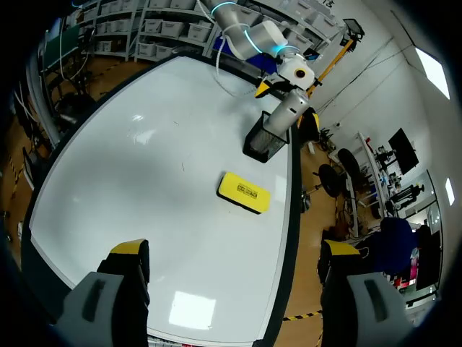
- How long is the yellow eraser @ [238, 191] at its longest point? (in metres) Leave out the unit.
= 0.11
